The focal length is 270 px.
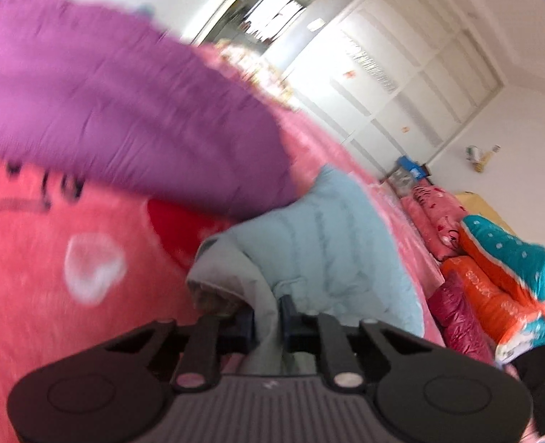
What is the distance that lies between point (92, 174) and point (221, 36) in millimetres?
3097

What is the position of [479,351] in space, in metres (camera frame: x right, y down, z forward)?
(0.528, 0.317, 0.468)

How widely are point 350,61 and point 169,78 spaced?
7.241ft

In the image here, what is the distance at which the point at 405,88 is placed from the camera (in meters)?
1.95

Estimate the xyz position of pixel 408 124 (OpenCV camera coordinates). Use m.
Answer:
(1.242, -0.909, 2.128)

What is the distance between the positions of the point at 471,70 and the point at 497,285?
221.6 centimetres

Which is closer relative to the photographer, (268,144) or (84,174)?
(84,174)

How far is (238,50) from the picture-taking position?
82.7 centimetres

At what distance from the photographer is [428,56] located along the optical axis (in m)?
1.74

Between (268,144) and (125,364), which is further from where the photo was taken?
(268,144)

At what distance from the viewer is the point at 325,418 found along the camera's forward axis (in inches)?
1.77

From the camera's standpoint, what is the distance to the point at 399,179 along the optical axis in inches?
83.58

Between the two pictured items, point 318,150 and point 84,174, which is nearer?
point 84,174

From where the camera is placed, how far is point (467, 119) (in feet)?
6.54

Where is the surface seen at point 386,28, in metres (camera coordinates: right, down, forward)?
(0.951, -1.645, 1.677)

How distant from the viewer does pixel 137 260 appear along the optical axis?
0.528ft

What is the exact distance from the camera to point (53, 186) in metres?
0.14

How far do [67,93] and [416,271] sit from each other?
809 mm

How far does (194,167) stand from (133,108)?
6.8 centimetres

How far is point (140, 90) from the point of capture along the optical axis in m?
0.18

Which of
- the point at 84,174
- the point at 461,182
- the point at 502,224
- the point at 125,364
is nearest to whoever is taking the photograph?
the point at 125,364

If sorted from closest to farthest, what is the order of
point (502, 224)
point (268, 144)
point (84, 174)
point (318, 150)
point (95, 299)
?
point (95, 299), point (84, 174), point (268, 144), point (318, 150), point (502, 224)

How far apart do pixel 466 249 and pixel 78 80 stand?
134.2 cm
